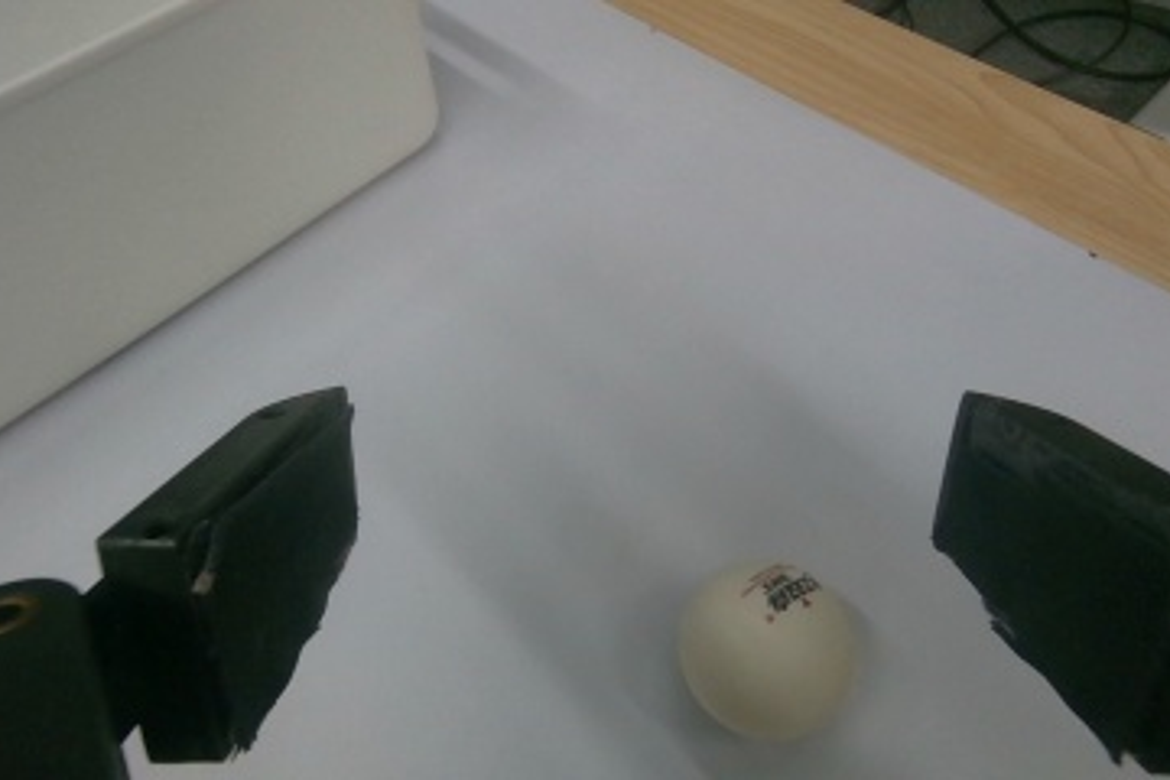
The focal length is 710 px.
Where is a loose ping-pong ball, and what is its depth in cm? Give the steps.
Position in the image: (765, 645)
Opposite edges: (715, 720), (819, 583)
Size in pixels = √((819 - 715)² + (720 - 583)²) = 172 px
Real size ≈ 3.9 cm
Distance = focal length · real size / size in pixels = 710 · 3.9 / 172 = 16.1 cm
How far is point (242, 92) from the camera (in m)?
0.213
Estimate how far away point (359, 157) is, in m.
0.260
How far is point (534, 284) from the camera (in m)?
0.251
